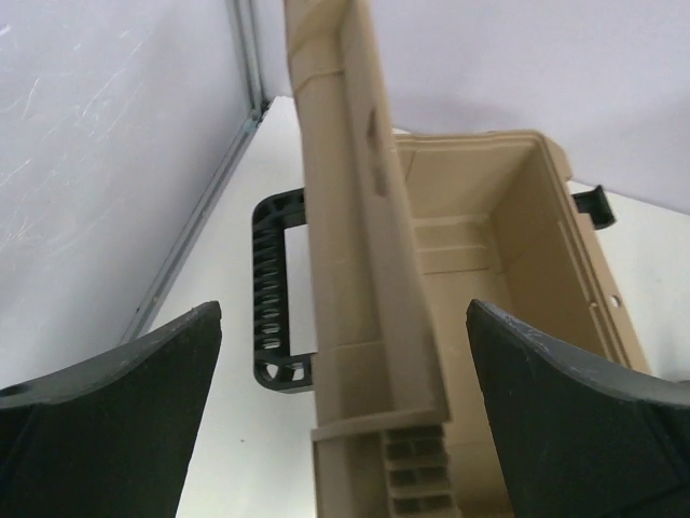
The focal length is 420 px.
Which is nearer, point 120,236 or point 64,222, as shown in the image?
point 64,222

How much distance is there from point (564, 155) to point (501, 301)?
206mm

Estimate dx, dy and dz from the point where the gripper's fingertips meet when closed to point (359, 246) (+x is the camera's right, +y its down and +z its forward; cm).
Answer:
(0.6, -2.4, 2.5)

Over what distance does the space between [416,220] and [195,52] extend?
0.375 metres

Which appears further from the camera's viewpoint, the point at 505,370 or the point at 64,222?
the point at 64,222

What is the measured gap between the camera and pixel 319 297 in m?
0.174

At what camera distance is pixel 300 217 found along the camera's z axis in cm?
30.5

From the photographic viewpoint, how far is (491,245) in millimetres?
619

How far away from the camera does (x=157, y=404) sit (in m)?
0.102

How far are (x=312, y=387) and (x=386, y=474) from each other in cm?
12.9

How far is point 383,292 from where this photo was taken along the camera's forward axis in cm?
15.8

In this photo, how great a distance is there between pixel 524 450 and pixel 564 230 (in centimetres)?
41.6

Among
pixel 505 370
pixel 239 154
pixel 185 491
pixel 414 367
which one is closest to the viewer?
pixel 505 370

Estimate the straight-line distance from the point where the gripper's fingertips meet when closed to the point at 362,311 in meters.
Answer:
0.015

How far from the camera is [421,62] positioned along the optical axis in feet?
1.934

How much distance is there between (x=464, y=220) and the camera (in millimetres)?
634

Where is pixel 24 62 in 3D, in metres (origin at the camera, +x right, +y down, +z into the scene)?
(-0.254, -0.157, 0.327)

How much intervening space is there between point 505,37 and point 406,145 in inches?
7.76

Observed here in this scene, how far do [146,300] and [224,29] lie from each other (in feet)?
1.316

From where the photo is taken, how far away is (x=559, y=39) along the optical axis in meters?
0.504

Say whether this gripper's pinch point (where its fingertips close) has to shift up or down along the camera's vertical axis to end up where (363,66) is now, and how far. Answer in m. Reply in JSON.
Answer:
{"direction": "up", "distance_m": 0.107}

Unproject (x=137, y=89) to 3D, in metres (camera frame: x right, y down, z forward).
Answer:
(-0.232, -0.190, 0.458)

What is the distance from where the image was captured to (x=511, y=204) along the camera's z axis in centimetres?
57.0

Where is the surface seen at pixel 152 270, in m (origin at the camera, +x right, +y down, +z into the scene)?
(-0.286, 0.011, 0.611)

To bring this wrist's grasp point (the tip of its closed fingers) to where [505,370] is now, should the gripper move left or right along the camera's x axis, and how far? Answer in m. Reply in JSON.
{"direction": "right", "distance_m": 0.044}

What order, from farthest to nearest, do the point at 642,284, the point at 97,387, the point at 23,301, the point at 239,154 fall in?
the point at 239,154
the point at 642,284
the point at 23,301
the point at 97,387
